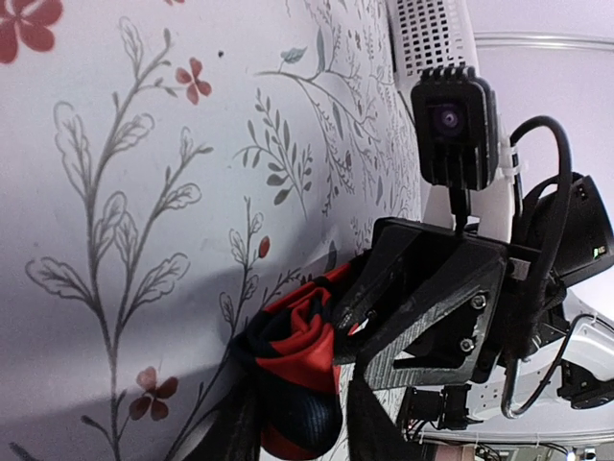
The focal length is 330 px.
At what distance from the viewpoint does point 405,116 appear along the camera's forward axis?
1.508 feet

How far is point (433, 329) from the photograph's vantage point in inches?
5.37

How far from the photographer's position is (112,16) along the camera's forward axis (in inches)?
1.95

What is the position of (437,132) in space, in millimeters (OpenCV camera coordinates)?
(58, -41, 130)

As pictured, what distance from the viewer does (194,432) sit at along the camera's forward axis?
71mm

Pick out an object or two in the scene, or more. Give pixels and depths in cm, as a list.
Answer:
- small loose coil [293,379]: 7.8 cm

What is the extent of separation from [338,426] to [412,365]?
0.146 ft

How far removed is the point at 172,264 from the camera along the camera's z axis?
0.070m

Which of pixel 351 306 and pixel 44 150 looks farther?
pixel 351 306

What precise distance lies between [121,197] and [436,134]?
124mm

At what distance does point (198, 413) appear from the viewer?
74 mm

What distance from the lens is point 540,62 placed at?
564 mm

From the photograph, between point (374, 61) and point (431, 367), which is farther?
point (374, 61)

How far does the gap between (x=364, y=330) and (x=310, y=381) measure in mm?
36

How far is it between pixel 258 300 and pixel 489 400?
53.5 centimetres

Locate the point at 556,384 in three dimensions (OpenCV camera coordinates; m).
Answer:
(0.357, 0.224, 0.329)

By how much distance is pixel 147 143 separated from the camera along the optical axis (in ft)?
0.205

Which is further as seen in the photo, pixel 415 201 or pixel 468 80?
pixel 415 201
